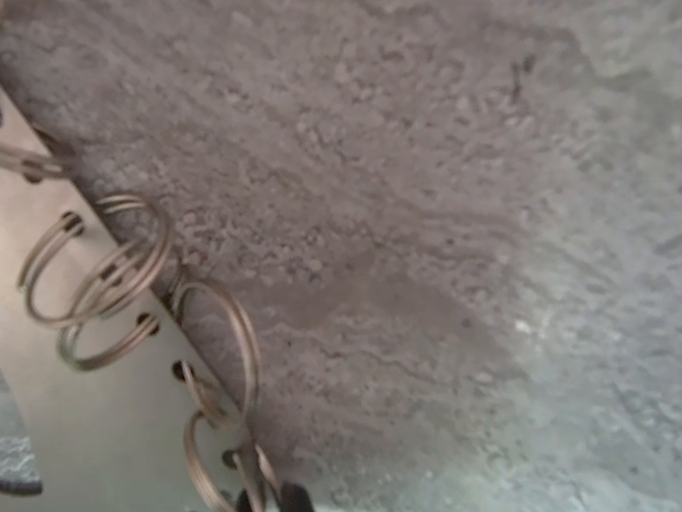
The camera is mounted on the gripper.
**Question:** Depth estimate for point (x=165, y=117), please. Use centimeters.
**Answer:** 7.7 cm

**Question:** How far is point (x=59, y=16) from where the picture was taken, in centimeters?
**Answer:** 7.2 cm

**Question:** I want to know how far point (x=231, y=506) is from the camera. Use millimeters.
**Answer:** 91 mm

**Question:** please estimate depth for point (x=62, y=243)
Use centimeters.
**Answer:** 8.4 cm

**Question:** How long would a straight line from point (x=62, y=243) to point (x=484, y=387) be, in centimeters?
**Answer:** 7.4 cm

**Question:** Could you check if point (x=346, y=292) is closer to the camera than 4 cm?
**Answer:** No

